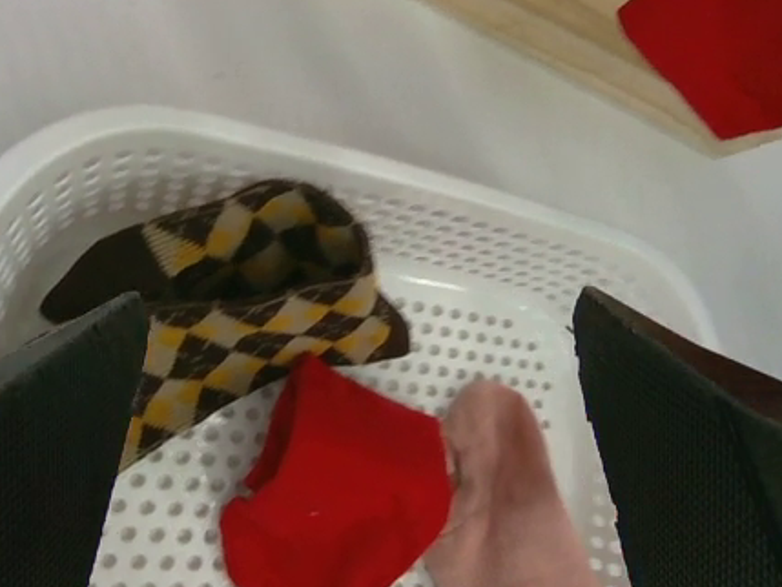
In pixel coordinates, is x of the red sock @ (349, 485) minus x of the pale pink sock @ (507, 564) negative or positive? Negative
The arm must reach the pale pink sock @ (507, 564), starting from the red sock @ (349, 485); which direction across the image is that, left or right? Right
